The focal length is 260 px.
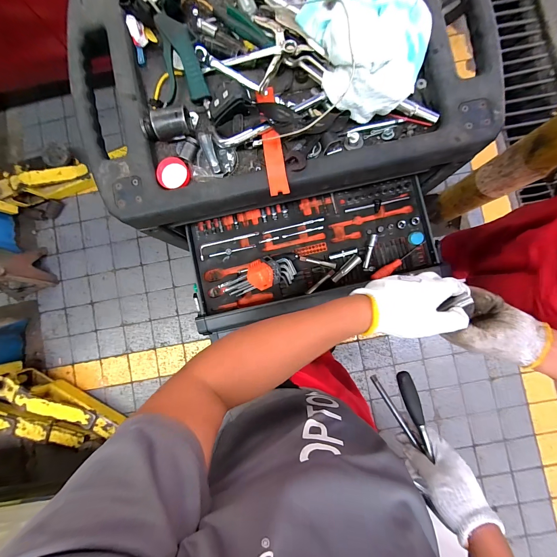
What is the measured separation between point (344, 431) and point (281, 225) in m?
0.430

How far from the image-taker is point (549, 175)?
0.713 metres

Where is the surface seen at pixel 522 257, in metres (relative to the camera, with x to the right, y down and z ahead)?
(0.530, -0.046, 0.566)

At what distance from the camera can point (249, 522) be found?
0.581 feet

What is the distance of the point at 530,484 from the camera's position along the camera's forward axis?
128.1 cm

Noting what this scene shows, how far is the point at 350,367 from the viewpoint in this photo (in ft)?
4.418

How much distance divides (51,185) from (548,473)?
286.8cm

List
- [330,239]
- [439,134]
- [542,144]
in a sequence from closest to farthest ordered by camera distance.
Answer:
[439,134] < [330,239] < [542,144]

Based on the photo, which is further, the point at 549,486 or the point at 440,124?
the point at 549,486

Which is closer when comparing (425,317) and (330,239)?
(425,317)

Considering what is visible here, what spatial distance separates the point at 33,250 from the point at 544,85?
9.828ft

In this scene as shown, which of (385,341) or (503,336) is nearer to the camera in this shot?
(503,336)

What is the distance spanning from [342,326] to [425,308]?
4.51 inches

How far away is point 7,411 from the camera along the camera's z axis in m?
1.341

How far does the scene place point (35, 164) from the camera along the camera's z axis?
131.3cm

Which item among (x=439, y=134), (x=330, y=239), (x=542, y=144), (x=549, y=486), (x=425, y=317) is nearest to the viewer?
(x=425, y=317)

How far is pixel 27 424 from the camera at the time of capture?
1.351 meters

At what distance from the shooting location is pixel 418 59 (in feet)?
1.373

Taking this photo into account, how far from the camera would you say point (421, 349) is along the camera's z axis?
1343 mm

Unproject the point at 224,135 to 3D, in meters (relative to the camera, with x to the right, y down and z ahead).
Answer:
(-0.093, -0.246, 0.450)

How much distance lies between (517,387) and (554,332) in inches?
52.45

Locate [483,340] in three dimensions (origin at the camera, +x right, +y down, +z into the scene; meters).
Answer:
(0.271, 0.082, 0.345)

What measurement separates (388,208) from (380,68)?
12.09 inches
